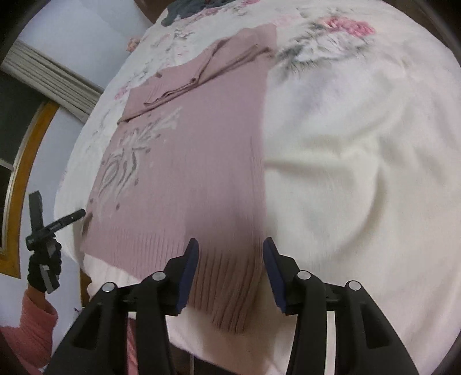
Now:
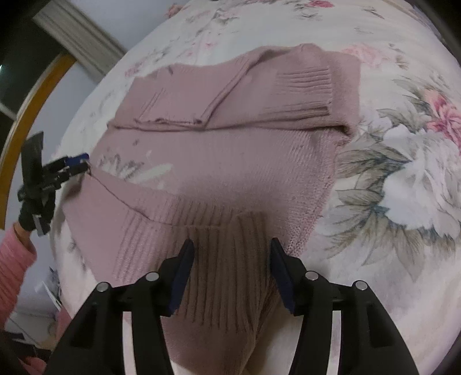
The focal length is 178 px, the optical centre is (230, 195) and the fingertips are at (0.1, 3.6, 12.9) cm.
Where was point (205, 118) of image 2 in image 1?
[197, 77]
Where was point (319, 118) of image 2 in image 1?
[254, 51]
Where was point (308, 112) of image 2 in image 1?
[248, 51]
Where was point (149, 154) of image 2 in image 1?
[163, 112]
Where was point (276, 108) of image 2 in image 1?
[234, 58]
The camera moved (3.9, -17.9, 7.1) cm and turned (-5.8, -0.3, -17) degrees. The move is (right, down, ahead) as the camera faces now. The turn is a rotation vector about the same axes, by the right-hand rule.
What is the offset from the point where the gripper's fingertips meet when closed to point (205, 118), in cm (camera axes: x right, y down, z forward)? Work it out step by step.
In image 1: (197, 77)
Lens distortion: too large to triangulate
Depth ≈ 19.7 cm
Right of the camera ≈ -3.0 cm
Down from the camera ≈ -9.3 cm
From the fingertips = (right, down, depth) - fingertips = (-3.0, -9.3, 19.7) - (0.1, 3.6, 12.9) = (-3.1, -12.9, 6.8) cm
Between the fingers? no
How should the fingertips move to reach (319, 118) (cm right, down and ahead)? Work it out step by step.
In image 1: (254, 51)
Lens distortion: too large to triangulate
Depth ≈ 13.3 cm
Right of the camera ≈ 7.9 cm
Down from the camera ≈ -6.9 cm
From the fingertips = (right, down, depth) - fingertips = (7.9, -6.9, 13.3) - (0.1, 3.6, 12.9) = (7.8, -10.5, 0.4) cm
Between the fingers? no
